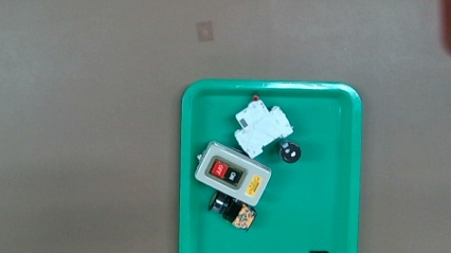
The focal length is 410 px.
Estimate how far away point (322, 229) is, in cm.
62.8
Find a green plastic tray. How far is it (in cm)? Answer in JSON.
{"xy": [309, 205], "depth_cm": 62.6}
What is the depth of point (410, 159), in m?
0.628
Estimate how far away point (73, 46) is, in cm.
61.8
